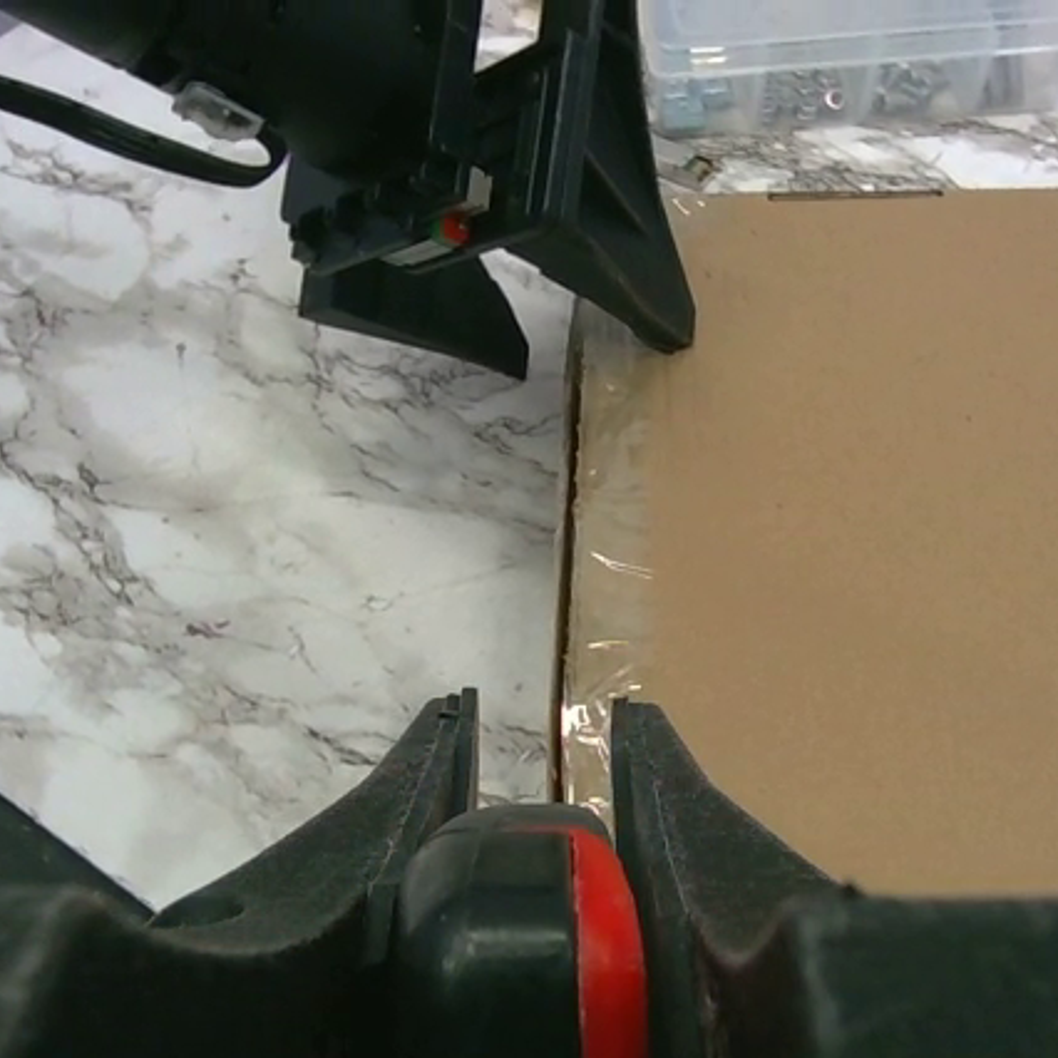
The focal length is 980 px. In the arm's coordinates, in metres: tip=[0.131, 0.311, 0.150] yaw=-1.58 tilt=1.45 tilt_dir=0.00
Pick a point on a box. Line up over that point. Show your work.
Box: pixel (922, 557)
Going straight down, the gripper lands at: (604, 953)
Gap right in the picture ≈ 0.087 m
Gap up in the picture ≈ 0.083 m
Picture right, in the arm's axes = (cos(yaw), sin(yaw)) = (cos(-1.58), sin(-1.58)) = (-0.009, -1.000)
Picture up, in the arm's axes = (-sin(yaw), cos(yaw)) = (1.000, -0.009)
Move = gap right * picture right + gap up * picture up = 0.087 * (-0.009, -1.000) + 0.083 * (1.000, -0.009) = (0.082, -0.088) m
Target = tip + move = (0.131, 0.311) + (0.082, -0.088) = (0.213, 0.223) m
Distance to move = sqrt(0.082^2 + (-0.088)^2) = 0.120 m
Lined up before moving (within 0.02 m)? 0.120 >= 0.02, so no
